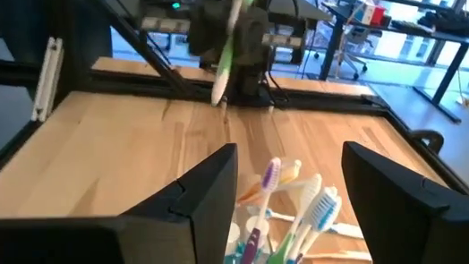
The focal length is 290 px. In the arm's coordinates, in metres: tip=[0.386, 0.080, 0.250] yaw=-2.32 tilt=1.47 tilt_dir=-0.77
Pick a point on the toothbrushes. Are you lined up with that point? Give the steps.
Toothbrushes: pixel (307, 193)
Spot straight below the gripper: below the picture
Error right in the picture: about 0.042 m
Error up in the picture: about 0.102 m
Picture right, in the arm's axes = (cos(yaw), sin(yaw)) = (cos(-2.32), sin(-2.32)) = (-0.681, -0.732)
Picture up, in the arm's axes = (-sin(yaw), cos(yaw)) = (0.732, -0.681)
Move = error right * picture right + error up * picture up = 0.042 * (-0.681, -0.732) + 0.102 * (0.732, -0.681) = (0.046, -0.100) m
Target = tip + move = (0.386, 0.080) + (0.046, -0.100) = (0.432, -0.020) m
Distance to move = sqrt(0.046^2 + (-0.100)^2) = 0.110 m
Lined up (within 0.02 m)? 0.110 >= 0.02, so no
